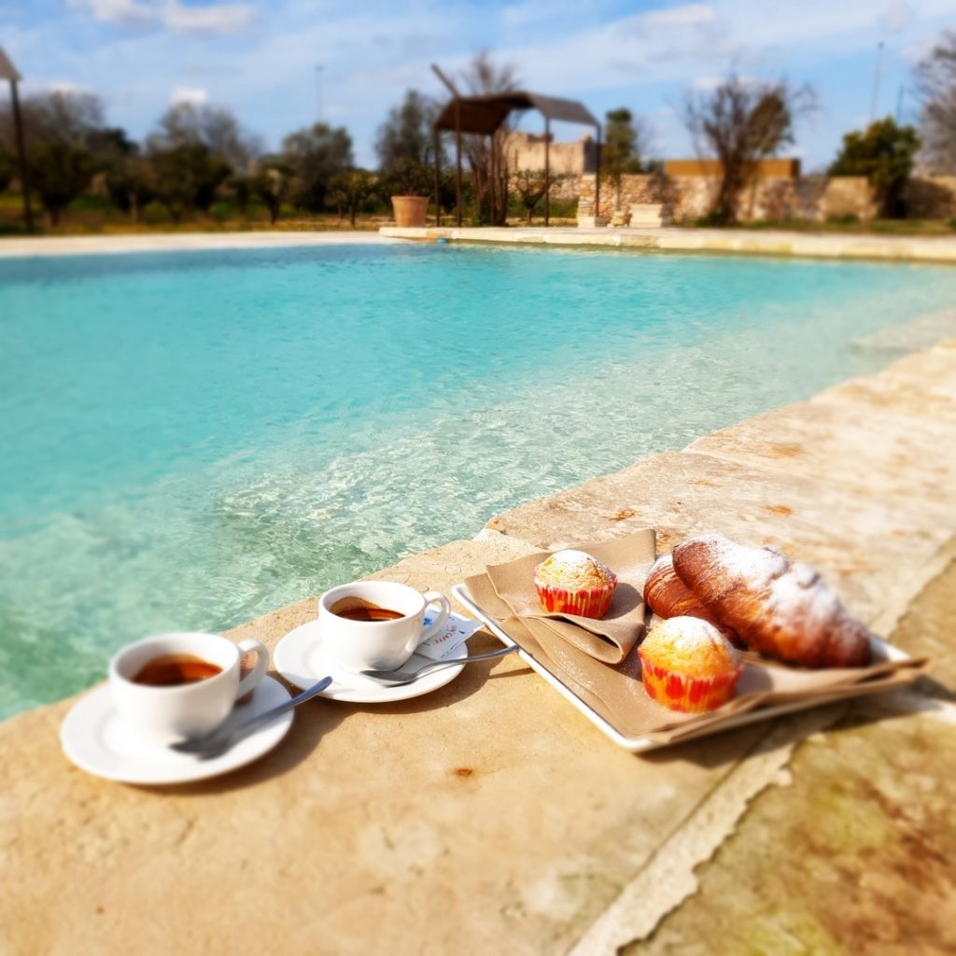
the red and yellow cupcake liner at column 687, row 688 distance from the white saucer at column 158, row 761: 0.29 meters
viewer distance to the white espresso cup at column 182, row 682: 0.66 meters
the white serving tray depth: 0.66 meters
the white saucer at column 158, row 761 camera range: 0.63 meters
the white espresso cup at column 182, row 682 / the white serving tray at column 646, row 740 distance: 0.25 meters
the red and yellow cupcake liner at column 687, row 688 camera range: 0.69 meters
